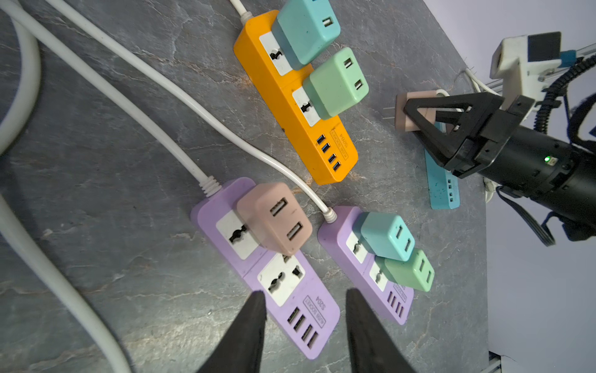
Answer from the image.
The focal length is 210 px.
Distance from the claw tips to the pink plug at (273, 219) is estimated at 5 centimetres.
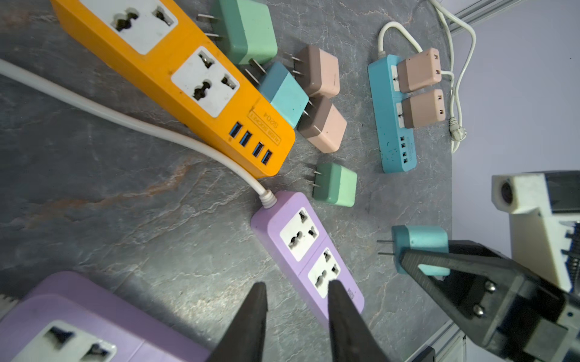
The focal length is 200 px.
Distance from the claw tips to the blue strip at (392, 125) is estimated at 28 centimetres.
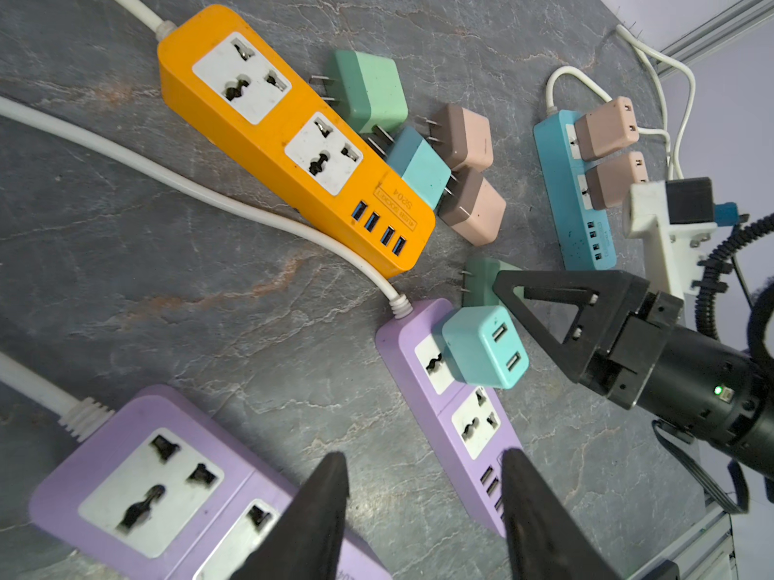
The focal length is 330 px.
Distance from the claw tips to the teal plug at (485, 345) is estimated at 9 centimetres.
